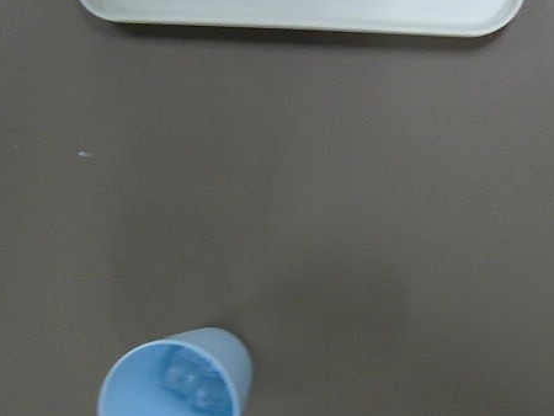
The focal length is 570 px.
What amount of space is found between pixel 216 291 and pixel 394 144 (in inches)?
6.16

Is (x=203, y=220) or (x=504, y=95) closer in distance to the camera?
(x=504, y=95)

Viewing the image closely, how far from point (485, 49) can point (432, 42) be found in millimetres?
35

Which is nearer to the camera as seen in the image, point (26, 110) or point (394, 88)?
point (394, 88)

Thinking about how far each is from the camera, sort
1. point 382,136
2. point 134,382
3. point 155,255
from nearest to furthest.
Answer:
1. point 134,382
2. point 382,136
3. point 155,255

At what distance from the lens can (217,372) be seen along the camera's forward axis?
0.386 m

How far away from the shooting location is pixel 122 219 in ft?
1.338

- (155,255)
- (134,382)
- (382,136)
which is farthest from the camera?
(155,255)

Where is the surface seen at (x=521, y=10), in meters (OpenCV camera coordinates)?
(0.161, -0.131, 0.360)

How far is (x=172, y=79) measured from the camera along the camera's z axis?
40.2cm

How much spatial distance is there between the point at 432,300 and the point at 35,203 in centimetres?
28.5

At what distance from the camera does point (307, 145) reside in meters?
0.385

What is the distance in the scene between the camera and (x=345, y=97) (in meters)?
0.381

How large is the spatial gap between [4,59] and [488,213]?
0.358 metres

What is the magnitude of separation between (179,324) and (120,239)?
2.84 inches

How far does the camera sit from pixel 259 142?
39.1 cm

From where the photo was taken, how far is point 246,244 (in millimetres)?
392

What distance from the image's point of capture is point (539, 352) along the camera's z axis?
0.357 meters

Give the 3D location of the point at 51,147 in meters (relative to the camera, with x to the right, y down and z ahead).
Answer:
(-0.160, -0.044, 0.418)

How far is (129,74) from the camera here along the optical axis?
1.339 feet

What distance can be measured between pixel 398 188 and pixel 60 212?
23.7cm

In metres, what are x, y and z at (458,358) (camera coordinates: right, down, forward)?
(0.118, 0.098, 0.366)

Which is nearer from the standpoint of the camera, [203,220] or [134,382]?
[134,382]
